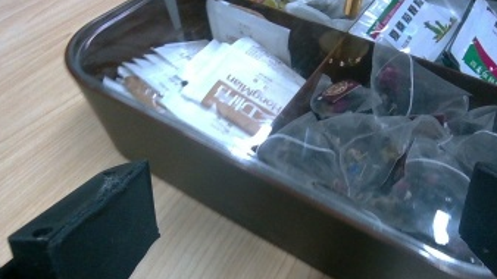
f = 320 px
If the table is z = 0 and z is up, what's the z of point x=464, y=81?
5.1cm
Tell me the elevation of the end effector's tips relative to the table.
7.2cm
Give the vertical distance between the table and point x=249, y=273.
0.0cm
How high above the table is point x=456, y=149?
4.3cm
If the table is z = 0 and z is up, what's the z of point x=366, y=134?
4.7cm
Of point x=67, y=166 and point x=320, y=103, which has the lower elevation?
Point x=67, y=166
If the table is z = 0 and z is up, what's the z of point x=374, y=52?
5.3cm
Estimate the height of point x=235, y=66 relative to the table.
4.0cm
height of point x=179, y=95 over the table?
4.0cm
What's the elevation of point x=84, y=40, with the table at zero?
6.1cm
